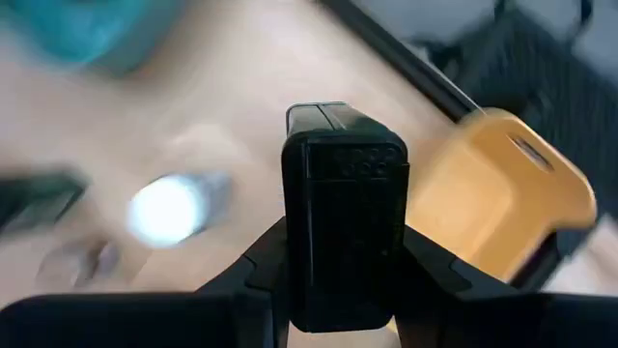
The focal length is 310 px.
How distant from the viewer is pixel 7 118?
0.30 m

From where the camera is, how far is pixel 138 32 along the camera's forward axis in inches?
9.66

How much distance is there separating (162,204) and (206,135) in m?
0.12

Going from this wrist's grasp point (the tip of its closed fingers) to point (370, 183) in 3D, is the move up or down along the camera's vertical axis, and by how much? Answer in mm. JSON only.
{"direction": "up", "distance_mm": 17}

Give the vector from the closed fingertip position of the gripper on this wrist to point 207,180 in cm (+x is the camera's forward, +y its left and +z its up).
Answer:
(19.2, 11.0, 1.4)

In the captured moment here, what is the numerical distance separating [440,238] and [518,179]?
0.10 metres

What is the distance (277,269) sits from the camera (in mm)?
67

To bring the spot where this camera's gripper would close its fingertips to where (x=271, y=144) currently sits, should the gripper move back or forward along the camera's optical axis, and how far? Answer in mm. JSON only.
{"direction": "forward", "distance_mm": 209}

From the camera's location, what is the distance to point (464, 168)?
0.34 metres

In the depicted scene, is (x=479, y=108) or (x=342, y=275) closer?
(x=342, y=275)

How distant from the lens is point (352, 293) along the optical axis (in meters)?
0.08

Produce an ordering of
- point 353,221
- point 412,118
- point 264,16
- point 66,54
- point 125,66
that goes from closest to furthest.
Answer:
point 353,221, point 66,54, point 125,66, point 264,16, point 412,118

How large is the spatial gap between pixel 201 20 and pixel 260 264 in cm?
30.3

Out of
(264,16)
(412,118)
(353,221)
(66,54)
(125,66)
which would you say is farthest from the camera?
(412,118)

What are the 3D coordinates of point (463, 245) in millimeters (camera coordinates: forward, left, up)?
(341, -169, -76)

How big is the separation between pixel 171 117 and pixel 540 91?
384 mm

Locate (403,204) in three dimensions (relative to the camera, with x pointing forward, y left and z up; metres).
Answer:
(0.077, -0.023, -0.007)

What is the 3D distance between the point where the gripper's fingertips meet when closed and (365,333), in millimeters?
285

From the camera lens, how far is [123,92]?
30.2 cm

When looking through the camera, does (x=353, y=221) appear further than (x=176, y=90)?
No

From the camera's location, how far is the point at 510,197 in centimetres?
34.0

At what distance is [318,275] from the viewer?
8.1 cm

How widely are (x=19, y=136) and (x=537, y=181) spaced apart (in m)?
0.51

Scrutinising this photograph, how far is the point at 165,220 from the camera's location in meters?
0.21

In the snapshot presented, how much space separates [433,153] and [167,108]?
277mm

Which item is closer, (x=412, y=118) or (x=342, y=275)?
(x=342, y=275)

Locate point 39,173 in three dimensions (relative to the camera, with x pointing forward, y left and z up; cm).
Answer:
(30.2, 26.5, 0.2)
